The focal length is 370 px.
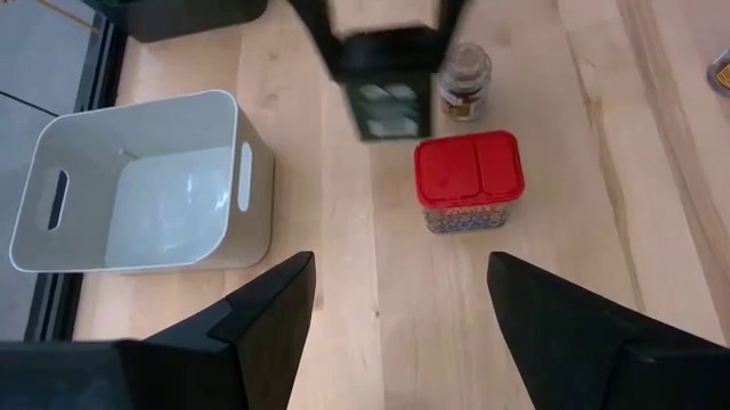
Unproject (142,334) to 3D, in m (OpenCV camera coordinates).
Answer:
(-0.207, 0.115, 0.335)

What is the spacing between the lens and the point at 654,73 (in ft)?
1.00

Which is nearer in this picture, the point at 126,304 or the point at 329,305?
the point at 329,305

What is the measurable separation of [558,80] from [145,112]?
359 mm

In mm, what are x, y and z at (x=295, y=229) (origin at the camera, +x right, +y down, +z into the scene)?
(-65, 19, 332)

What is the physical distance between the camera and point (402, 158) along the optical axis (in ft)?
1.08

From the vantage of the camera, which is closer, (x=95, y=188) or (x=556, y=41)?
(x=556, y=41)

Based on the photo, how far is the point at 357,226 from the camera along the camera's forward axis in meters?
0.32

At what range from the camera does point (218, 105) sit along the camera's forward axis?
306mm

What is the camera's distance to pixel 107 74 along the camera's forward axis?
42.4 centimetres

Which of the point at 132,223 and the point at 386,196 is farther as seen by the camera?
the point at 132,223

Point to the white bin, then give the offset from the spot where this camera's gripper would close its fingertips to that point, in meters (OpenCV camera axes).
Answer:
[136,187], offset (-0.251, -0.041, 0.270)

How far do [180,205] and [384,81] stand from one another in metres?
0.26

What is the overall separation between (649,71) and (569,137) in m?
0.09

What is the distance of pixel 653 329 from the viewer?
0.202 ft

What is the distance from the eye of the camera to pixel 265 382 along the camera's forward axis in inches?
2.71

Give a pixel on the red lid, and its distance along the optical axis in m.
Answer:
(468, 169), 0.231 m

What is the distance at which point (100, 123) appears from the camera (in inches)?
12.91

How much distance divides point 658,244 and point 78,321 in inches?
19.97
